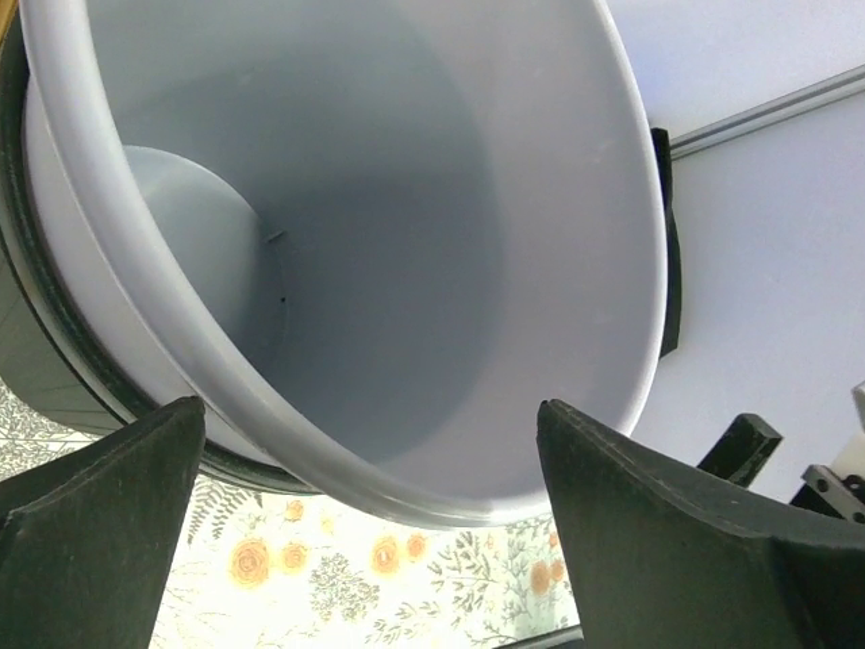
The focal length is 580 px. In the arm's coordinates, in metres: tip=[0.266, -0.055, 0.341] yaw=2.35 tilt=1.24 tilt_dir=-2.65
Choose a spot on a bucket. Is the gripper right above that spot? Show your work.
Bucket: at (346, 183)
Where the gripper would land: (58, 453)
Gap right in the picture ≈ 0.101 m
Gap up in the picture ≈ 0.162 m
Picture right, in the arm's axes = (cos(yaw), sin(yaw)) = (cos(2.35), sin(2.35)) = (-0.703, 0.711)
Picture up, in the arm's axes = (-sin(yaw), cos(yaw)) = (-0.711, -0.703)
Move = gap right × picture right + gap up × picture up = 0.101 × (-0.703, 0.711) + 0.162 × (-0.711, -0.703) = (-0.186, -0.042) m
Goal = tip + move = (0.266, -0.055) + (-0.186, -0.042) = (0.080, -0.097) m
Distance to move = √((-0.186)² + (-0.042)²) = 0.191 m
Lined up (within 0.02 m)? 0.191 ≥ 0.02, so no
